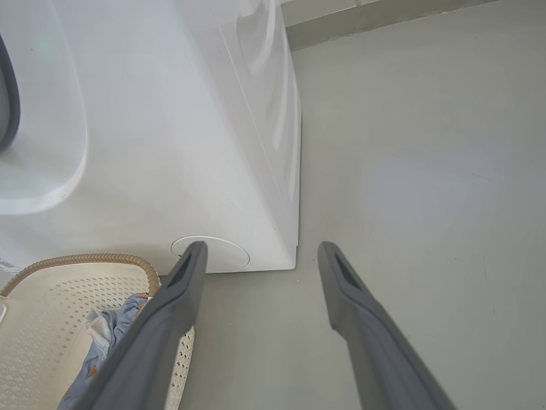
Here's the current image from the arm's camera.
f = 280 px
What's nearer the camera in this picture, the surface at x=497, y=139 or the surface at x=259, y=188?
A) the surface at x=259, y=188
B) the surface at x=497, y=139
A) the surface at x=259, y=188
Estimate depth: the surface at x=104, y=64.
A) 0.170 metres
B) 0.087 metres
A) 0.170 metres
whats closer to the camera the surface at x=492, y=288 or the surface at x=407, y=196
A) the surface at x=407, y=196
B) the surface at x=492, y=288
B) the surface at x=492, y=288
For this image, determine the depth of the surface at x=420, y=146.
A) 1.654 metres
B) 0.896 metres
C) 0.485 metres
C) 0.485 metres
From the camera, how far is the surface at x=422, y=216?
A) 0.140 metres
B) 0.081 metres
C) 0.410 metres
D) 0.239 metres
C) 0.410 metres
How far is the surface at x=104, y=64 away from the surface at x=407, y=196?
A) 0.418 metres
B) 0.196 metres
A) 0.418 metres
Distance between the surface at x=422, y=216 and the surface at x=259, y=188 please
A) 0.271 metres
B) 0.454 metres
A) 0.271 metres
